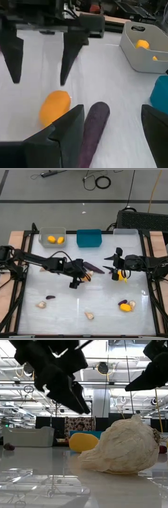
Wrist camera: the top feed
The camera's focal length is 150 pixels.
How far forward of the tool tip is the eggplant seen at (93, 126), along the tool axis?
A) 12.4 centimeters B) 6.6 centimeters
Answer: A
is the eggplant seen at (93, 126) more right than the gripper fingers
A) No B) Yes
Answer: A
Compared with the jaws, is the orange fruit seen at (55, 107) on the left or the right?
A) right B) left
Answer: B
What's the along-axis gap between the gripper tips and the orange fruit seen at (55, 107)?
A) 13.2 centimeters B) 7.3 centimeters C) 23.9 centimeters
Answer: A
